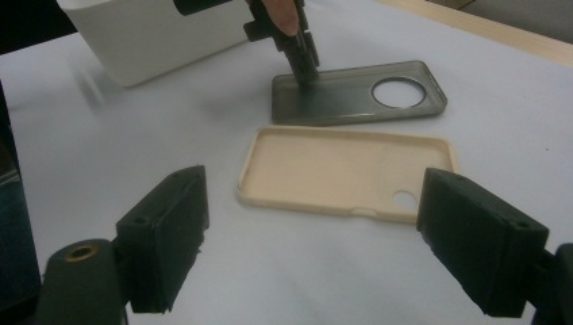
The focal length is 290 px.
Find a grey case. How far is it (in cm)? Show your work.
Location: (352, 91)
Opposite edges: (271, 104), (438, 86)
Apparent size = √((438 − 271)² + (104 − 86)²) = 168 px
Actual size ≈ 17.1 cm
Depth = focal length × actual size ÷ apparent size = 290 × 17.1 ÷ 168 = 29.5 cm
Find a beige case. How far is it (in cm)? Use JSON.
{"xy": [345, 168], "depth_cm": 24.2}
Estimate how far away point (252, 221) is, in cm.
21.8
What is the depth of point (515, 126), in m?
0.258
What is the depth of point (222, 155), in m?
0.265
